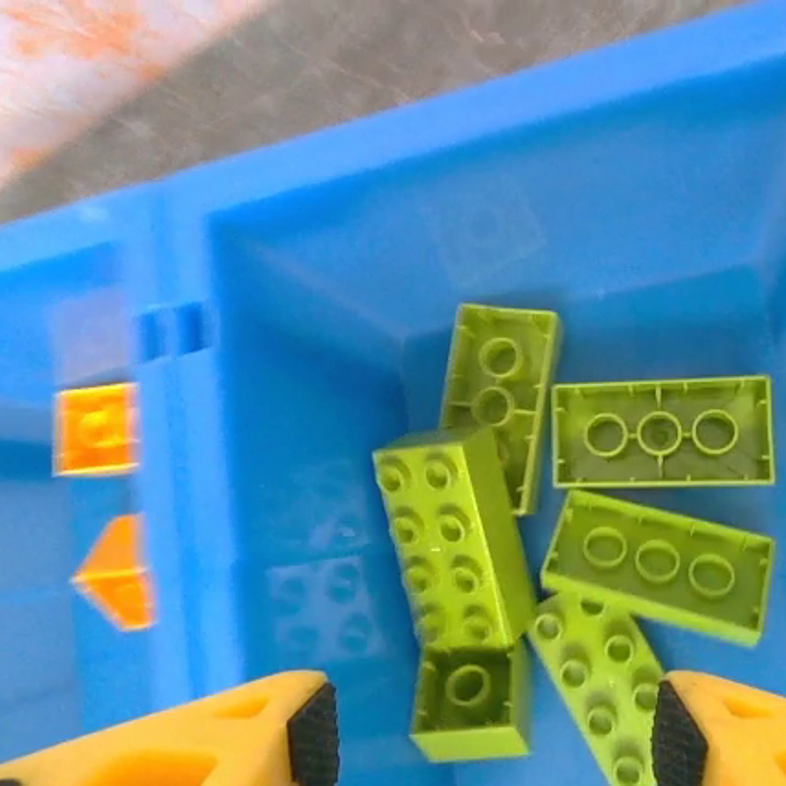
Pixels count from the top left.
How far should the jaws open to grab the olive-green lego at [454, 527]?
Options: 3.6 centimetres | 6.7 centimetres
3.6 centimetres
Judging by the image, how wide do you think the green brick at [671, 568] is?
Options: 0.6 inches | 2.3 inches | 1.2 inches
1.2 inches
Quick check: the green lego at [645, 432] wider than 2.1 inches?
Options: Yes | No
No
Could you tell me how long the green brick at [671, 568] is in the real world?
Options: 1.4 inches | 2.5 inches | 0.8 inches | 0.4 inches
2.5 inches
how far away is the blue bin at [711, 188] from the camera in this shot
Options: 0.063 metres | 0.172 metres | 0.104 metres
0.172 metres
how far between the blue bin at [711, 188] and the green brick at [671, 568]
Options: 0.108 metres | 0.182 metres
0.108 metres
